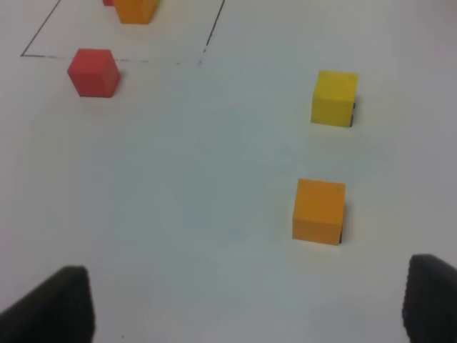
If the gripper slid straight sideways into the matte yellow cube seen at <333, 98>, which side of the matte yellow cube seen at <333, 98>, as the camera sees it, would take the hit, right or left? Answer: left
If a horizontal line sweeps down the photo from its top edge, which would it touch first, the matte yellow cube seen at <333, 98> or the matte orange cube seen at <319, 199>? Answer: the matte yellow cube
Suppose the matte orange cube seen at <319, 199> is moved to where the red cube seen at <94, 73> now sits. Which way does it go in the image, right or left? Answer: left
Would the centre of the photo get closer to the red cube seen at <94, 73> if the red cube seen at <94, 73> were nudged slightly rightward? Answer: yes
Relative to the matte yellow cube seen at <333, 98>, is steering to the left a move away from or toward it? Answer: away from
